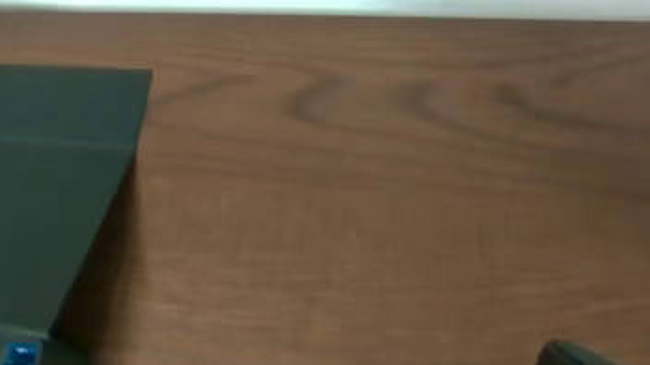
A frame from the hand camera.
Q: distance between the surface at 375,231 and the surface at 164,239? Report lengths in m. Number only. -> 0.161
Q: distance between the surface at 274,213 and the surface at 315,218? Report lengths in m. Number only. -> 0.032
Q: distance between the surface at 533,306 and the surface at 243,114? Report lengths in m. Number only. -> 0.260
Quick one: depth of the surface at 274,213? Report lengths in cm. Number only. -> 46.9
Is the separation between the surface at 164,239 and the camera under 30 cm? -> no
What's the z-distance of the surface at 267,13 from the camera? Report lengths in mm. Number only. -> 547
